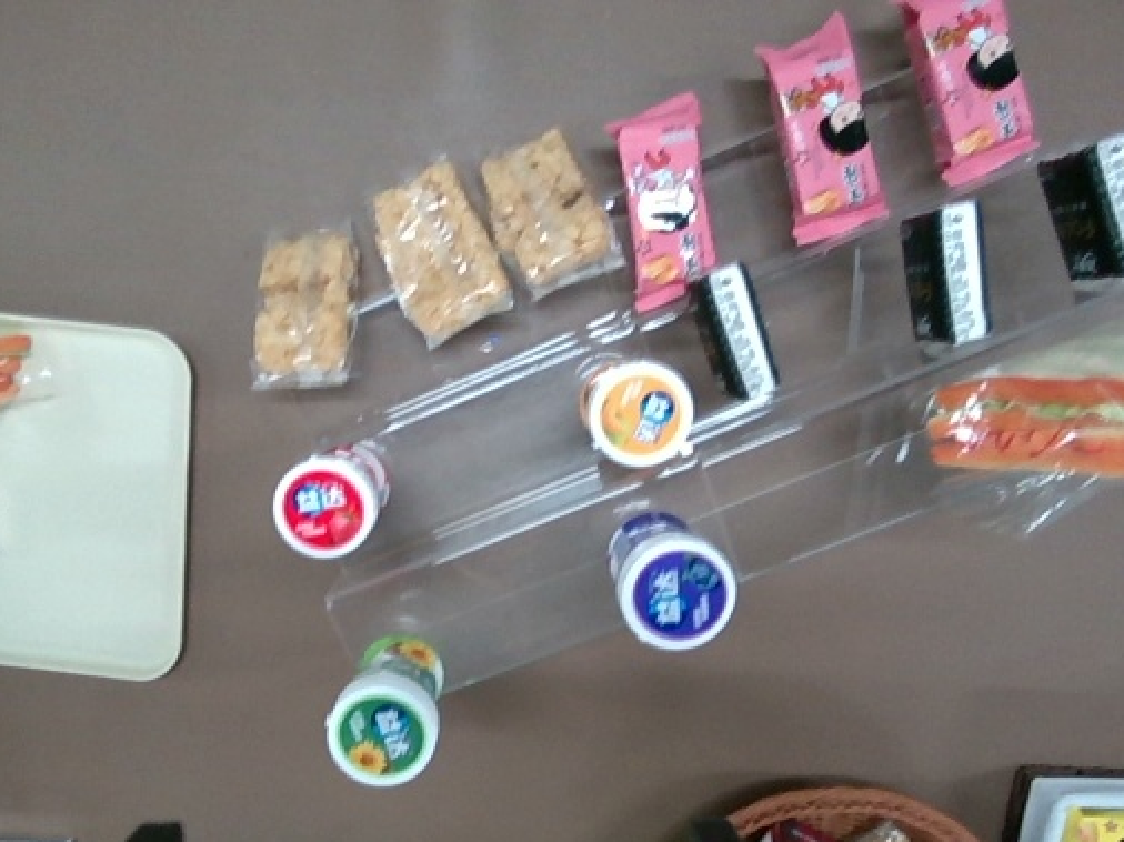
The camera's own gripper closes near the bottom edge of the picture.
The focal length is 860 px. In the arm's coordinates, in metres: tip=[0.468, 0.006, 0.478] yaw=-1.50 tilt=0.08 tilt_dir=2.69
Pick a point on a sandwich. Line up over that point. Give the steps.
Sandwich: at (1102, 405)
Where the gripper would land: (513, 477)
Error right in the image ≈ 0.269 m
Error up in the image ≈ 0.060 m
Image right, in the arm's axes = (cos(yaw), sin(yaw)) = (cos(-1.50), sin(-1.50)) = (0.071, -0.997)
Image up, in the arm's axes = (-sin(yaw), cos(yaw)) = (0.997, 0.071)
Move = error right × image right + error up × image up = 0.269 × (0.071, -0.997) + 0.060 × (0.997, 0.071) = (0.079, -0.264) m
New position = tip + move = (0.468, 0.006) + (0.079, -0.264) = (0.547, -0.258) m
Distance to move = √(0.079² + (-0.264)²) = 0.276 m
Lined up to begin with (within 0.02 m)? 0.276 ≥ 0.02, so no
